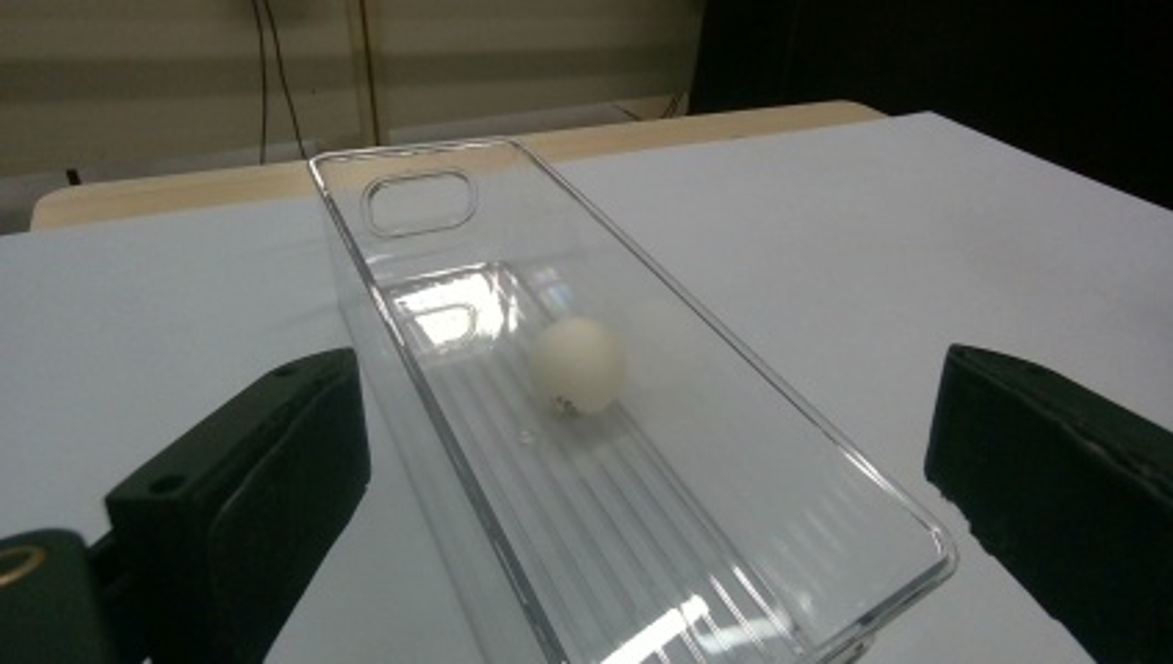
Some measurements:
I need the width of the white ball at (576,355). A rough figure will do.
4cm
